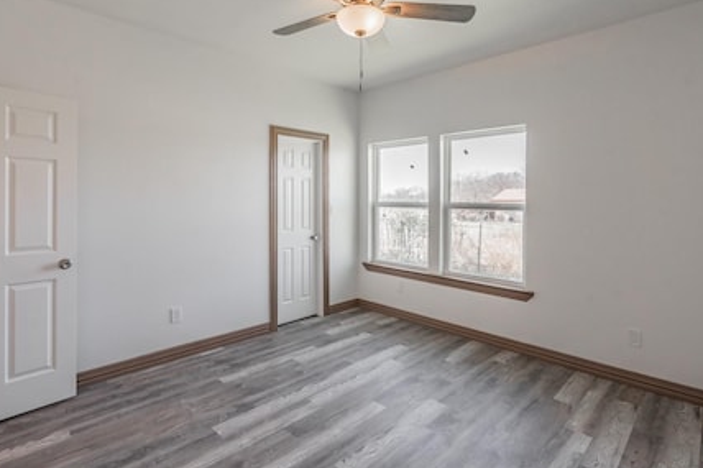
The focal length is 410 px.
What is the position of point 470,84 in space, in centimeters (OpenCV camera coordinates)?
(113, -143, 375)

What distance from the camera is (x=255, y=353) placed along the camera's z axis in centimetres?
351

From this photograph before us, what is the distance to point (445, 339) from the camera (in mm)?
3898

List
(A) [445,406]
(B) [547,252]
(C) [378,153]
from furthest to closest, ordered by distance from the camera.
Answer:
(C) [378,153]
(B) [547,252]
(A) [445,406]

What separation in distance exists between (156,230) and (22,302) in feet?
3.16

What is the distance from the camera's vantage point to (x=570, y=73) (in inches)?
122

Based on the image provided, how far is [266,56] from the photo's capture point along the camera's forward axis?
3611 mm

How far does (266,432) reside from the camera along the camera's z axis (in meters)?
2.40

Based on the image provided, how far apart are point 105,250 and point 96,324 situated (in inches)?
20.7

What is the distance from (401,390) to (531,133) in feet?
7.54

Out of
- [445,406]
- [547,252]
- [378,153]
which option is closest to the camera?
[445,406]

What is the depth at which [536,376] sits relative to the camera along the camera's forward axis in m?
3.11

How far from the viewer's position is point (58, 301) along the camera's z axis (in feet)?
8.72

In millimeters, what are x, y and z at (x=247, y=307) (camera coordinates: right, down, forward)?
(-971, 674, 3871)

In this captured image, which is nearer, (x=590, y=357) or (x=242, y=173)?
(x=590, y=357)

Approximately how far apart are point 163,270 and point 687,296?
3792 mm

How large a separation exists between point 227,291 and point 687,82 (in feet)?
12.6

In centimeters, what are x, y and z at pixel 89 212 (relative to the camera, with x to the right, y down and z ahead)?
(-185, -16, 289)

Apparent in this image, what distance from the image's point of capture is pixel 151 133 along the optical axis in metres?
3.14

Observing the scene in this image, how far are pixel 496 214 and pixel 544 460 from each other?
2118 mm

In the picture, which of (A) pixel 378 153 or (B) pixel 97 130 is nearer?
(B) pixel 97 130

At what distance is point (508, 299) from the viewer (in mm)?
3619
